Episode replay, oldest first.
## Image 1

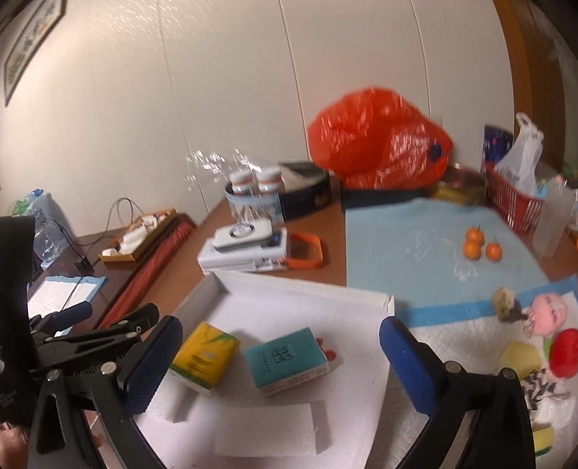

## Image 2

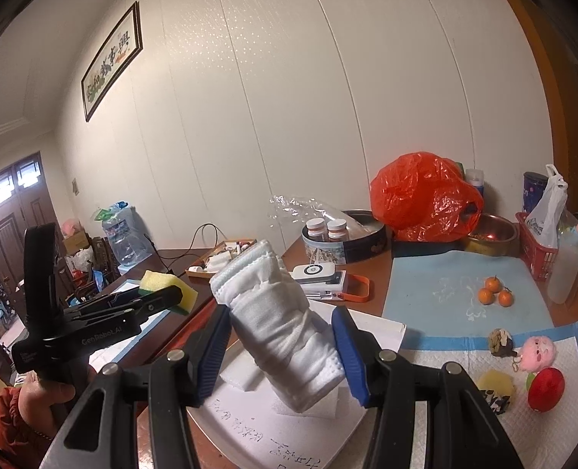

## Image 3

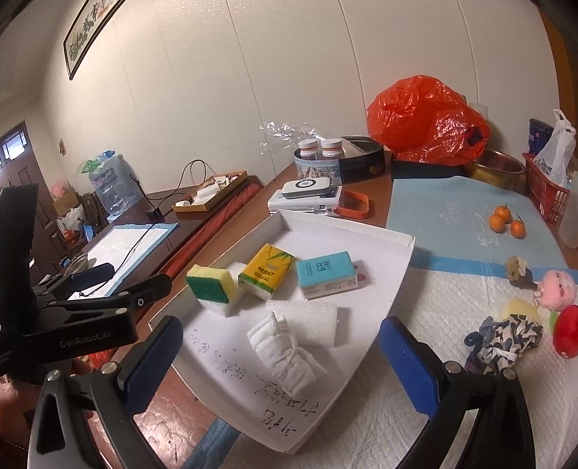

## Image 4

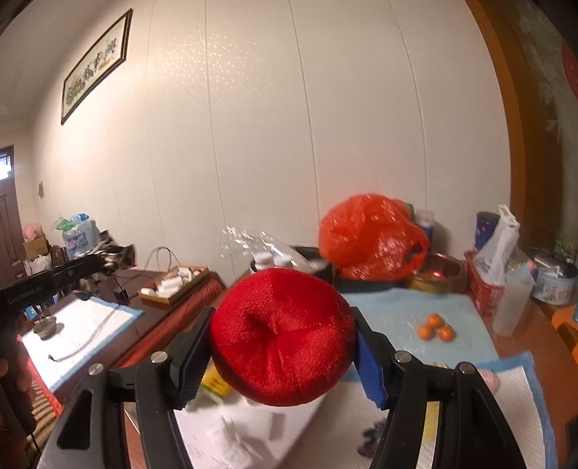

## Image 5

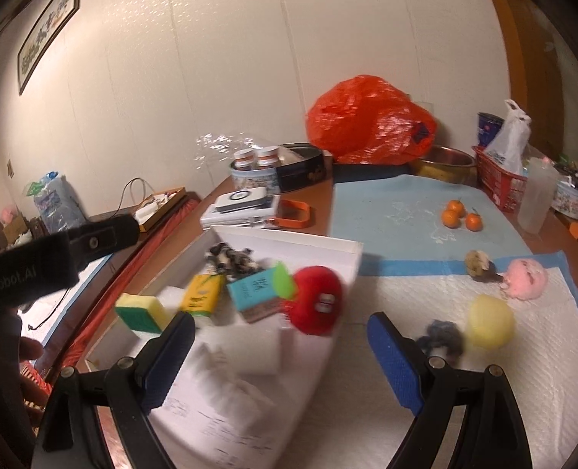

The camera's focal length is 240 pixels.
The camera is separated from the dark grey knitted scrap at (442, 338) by 178 millimeters.
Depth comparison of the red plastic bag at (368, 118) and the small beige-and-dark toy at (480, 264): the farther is the red plastic bag.
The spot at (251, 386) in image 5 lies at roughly 173 millimeters from the camera.
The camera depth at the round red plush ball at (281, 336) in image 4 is 88 millimeters.
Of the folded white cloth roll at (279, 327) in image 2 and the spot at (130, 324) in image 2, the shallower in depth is the folded white cloth roll at (279, 327) in image 2.
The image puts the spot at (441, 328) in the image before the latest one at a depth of 397 millimeters.
